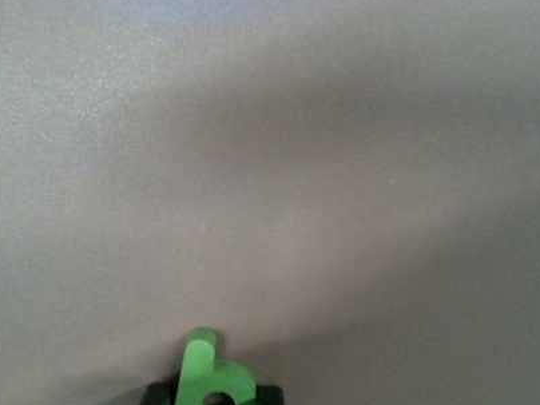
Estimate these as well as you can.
<question>Tell me how far into the scene the green letter near (211, 394) sits, measured from the camera.</question>
<answer>15.2 centimetres</answer>
<question>Estimate how far from the lens pixel (453, 346) is.</question>
<answer>15.3 centimetres</answer>
<question>How far away does pixel (435, 209) sit from the point where this was shot?</question>
<answer>14.5 centimetres</answer>
<question>From pixel (35, 398), how far is the green letter near (211, 394)?</question>
<answer>5.5 centimetres</answer>
<question>what depth is pixel (277, 22) at</question>
<answer>13.4 centimetres</answer>
<question>How far back from the lens is pixel (35, 398)?</question>
<answer>15.2 centimetres</answer>
<question>Is pixel (385, 39) more distant from the camera than 20 centimetres?</question>
<answer>No</answer>
